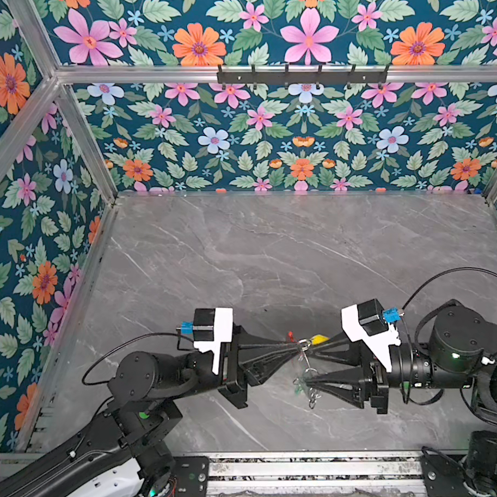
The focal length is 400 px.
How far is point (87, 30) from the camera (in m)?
0.879
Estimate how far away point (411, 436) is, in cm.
80.6
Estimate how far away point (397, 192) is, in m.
1.261
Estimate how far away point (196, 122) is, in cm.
107.4
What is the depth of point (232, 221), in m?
1.162
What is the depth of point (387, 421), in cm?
82.6
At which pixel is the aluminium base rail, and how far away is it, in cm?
(266, 480), 76.9 cm
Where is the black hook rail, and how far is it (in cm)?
(288, 77), 94.5 cm
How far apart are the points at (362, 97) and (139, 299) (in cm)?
76.5
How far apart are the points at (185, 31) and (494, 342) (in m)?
0.849
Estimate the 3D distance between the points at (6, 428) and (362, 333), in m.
0.800
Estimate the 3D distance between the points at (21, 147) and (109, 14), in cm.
34.5
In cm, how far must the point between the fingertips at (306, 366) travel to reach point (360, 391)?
7.5
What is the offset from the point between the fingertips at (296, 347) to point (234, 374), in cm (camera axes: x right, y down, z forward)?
-7.9, 2.6, -2.9
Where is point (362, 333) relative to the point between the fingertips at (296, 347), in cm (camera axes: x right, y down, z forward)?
7.4, -3.3, -6.1
